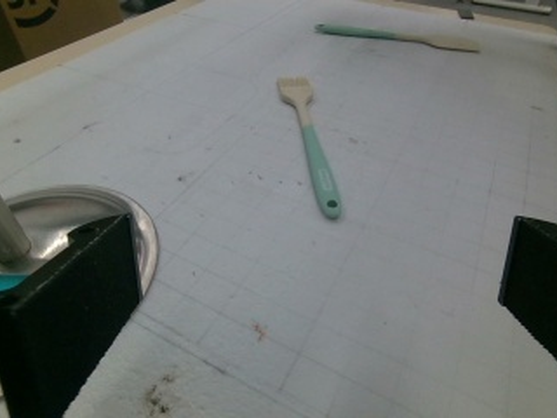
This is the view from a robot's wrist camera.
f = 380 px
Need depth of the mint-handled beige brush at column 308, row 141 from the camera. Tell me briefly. About 12.2 inches from the camera.
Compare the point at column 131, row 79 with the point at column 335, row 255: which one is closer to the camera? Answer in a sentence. The nearer one is the point at column 335, row 255.
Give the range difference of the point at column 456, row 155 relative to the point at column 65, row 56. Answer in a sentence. Depth difference is -5.3 inches.
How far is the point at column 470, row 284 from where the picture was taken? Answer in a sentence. Its depth is about 8.6 inches.
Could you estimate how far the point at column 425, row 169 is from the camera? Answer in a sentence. It's roughly 11.6 inches from the lens.
